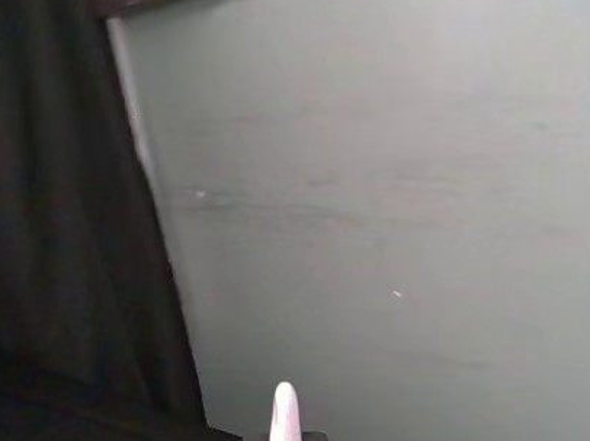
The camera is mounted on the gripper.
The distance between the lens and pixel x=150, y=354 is 989 millimeters.
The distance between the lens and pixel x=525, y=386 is 719 millimeters.
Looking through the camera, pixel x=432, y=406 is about 800 millimeters away.
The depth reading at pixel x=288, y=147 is 803 millimeters.
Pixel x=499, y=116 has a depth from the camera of 646 millimeters.
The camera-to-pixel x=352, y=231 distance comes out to 787 millimeters.
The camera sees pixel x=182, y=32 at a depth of 845 millimeters.
